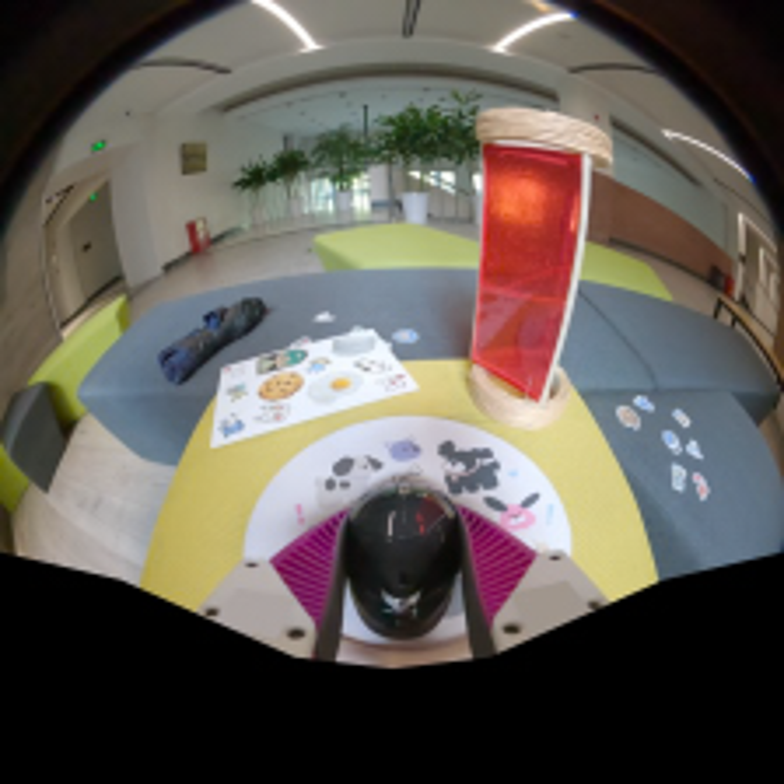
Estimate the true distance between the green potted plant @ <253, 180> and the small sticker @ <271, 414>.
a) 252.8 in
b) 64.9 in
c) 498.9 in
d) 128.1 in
a

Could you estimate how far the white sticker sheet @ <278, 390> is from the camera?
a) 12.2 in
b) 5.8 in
a

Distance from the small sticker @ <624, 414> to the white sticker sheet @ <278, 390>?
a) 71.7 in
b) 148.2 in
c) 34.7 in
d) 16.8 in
d

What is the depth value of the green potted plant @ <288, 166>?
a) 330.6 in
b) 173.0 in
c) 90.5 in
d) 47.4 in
b

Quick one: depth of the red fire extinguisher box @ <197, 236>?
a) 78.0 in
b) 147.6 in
b

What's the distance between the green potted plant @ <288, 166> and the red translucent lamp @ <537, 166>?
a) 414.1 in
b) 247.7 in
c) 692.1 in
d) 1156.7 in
b

